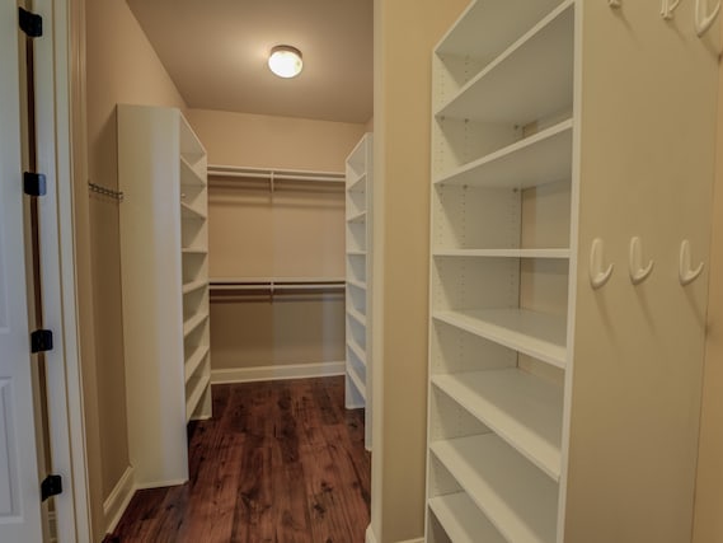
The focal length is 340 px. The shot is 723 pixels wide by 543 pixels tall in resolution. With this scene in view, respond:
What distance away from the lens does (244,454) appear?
2180 mm

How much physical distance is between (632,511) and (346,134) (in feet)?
11.2

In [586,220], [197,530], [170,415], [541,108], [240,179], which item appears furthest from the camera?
[240,179]

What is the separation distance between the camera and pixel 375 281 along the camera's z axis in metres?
1.44

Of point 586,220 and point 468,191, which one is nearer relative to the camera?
point 586,220

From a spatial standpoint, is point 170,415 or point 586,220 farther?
point 170,415

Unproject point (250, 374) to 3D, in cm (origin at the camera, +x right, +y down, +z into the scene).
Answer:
(-110, 102, 336)

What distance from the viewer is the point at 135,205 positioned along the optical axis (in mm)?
1786

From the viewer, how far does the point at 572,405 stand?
0.75m

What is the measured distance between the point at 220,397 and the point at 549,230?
2.92 meters

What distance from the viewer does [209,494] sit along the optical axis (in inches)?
71.8

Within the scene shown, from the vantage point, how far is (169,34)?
6.94 feet

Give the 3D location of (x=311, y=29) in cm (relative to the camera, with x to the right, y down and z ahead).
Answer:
(-31, -150, 210)

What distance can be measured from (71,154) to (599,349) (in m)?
1.87

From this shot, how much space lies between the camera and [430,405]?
1345 mm

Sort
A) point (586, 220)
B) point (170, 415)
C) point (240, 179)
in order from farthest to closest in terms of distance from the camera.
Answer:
point (240, 179), point (170, 415), point (586, 220)

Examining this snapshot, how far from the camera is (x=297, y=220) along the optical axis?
343 cm

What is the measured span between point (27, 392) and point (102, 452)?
1.59ft

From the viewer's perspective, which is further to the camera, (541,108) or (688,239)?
(541,108)

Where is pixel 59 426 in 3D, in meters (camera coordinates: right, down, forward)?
(-1.23, 0.63, 1.36)

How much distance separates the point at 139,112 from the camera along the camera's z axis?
178cm

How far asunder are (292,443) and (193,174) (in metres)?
1.99

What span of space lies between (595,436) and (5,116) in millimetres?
2144
